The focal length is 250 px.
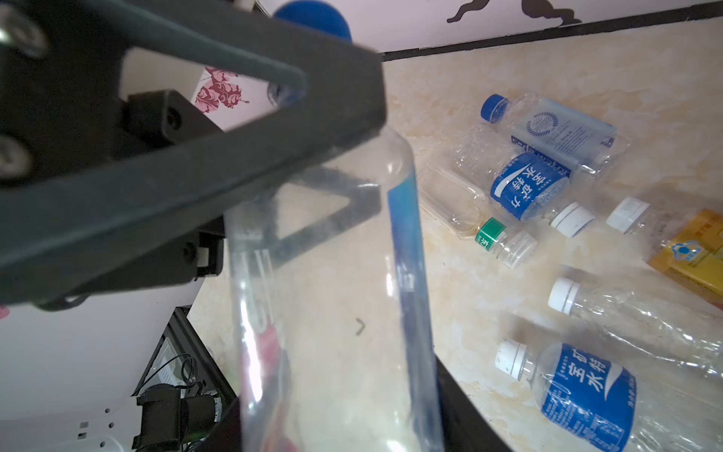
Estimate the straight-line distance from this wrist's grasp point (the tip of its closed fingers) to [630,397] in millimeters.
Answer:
241

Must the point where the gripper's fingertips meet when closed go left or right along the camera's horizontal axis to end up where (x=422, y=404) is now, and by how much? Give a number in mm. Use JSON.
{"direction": "right", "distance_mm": 18}

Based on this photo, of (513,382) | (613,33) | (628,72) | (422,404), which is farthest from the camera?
(613,33)

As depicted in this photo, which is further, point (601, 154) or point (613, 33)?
point (613, 33)

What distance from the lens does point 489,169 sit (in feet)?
0.99

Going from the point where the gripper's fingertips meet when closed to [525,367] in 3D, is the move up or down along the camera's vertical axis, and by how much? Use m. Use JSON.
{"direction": "down", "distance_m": 0.083}

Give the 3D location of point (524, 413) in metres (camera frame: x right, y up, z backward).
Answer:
(0.177, -0.190, -0.257)

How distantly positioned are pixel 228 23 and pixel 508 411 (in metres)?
0.36

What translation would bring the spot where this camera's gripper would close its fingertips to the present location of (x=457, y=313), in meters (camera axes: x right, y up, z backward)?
(0.136, -0.066, -0.225)

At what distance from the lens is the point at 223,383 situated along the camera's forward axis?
1.623 feet

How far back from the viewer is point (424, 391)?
0.06 meters

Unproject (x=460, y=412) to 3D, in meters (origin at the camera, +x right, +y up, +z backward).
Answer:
(0.027, -0.046, -0.062)

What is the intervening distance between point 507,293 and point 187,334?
0.68 meters

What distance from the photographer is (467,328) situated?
30.8 cm

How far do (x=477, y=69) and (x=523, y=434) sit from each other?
46.8 centimetres

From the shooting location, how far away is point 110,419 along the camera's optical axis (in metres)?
0.33

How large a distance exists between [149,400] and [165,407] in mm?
24

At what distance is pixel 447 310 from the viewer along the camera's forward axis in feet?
1.07

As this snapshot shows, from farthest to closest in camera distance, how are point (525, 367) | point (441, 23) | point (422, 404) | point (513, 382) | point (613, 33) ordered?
point (441, 23) → point (613, 33) → point (513, 382) → point (525, 367) → point (422, 404)

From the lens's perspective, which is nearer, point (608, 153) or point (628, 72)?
point (608, 153)

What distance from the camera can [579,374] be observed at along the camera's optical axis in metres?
0.20

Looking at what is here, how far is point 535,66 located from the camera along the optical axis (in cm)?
37.3

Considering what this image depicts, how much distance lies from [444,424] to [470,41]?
0.57 metres

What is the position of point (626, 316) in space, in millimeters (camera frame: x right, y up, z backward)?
(261, -91, -239)

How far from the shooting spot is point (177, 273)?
0.09 meters

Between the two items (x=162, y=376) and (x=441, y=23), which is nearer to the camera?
(x=441, y=23)

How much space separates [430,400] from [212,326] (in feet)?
2.11
